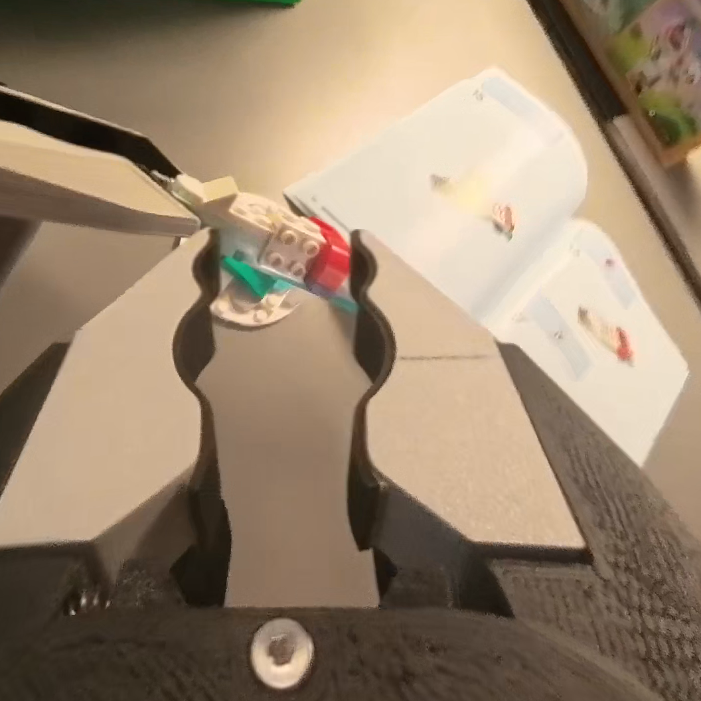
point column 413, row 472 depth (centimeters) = 7.6
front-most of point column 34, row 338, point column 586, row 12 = point column 34, row 338
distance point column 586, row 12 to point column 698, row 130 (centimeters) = 12.4
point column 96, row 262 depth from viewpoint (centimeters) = 20.6
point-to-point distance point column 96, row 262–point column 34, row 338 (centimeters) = 3.9
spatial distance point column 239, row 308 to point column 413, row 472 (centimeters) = 16.7
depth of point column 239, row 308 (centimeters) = 22.9
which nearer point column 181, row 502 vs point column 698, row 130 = point column 181, row 502
